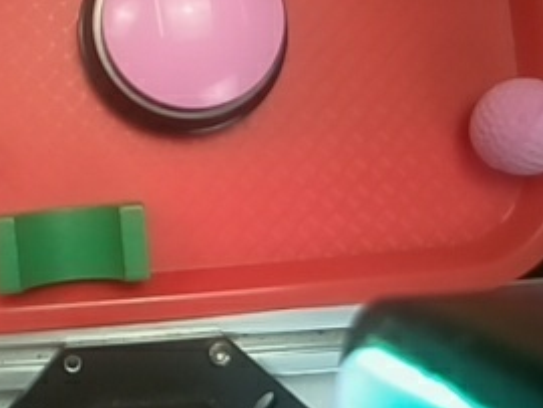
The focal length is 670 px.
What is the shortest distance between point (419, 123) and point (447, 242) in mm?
54

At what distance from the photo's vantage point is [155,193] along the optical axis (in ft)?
0.93

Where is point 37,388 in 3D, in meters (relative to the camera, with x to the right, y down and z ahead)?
(-0.090, 0.074, 0.252)

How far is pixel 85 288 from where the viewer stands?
267 millimetres

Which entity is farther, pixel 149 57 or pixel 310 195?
pixel 310 195

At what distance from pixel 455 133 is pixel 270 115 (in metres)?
0.09

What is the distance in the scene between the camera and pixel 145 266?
255 millimetres

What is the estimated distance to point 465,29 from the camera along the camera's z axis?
32.3 cm

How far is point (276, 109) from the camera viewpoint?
29.8cm

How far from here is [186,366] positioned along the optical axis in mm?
270

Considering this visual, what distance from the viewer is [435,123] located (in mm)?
318

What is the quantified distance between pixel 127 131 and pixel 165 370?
3.96 inches

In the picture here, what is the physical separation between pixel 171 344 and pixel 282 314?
5.1 cm

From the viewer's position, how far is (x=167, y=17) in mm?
254

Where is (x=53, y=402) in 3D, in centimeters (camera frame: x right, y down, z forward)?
(-8.4, 8.0, 25.4)

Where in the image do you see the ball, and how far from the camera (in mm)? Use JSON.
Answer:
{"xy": [525, 125], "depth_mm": 289}

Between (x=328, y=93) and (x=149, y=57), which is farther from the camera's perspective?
(x=328, y=93)
